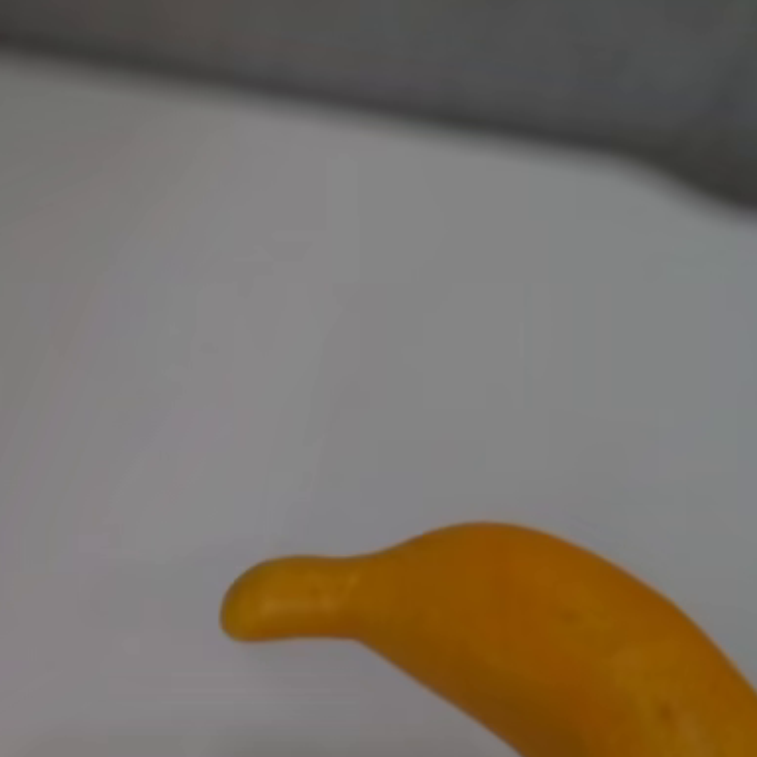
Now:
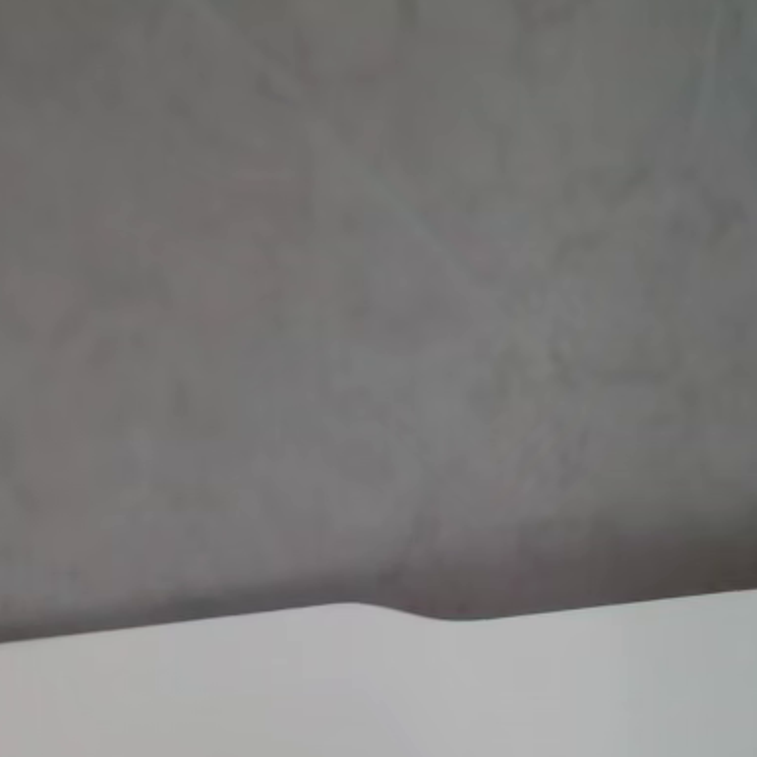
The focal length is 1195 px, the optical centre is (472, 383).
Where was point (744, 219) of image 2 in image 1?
out of view
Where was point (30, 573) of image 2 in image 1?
[287, 72]
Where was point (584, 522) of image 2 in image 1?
out of view
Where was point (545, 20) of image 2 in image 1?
out of view
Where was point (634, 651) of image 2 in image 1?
out of view
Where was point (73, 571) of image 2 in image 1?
[330, 82]
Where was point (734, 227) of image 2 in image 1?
out of view
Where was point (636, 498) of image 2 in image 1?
out of view
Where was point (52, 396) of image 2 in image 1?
out of view
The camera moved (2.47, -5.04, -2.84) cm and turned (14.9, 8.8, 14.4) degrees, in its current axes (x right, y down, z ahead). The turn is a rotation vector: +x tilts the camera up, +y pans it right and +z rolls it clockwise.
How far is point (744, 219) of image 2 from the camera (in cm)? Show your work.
Same point in image 1: out of view, so can't triangulate
Estimated depth ≈ 51.0 cm
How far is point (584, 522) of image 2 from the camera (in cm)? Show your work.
Same point in image 1: out of view, so can't triangulate
Estimated depth ≈ 56.6 cm
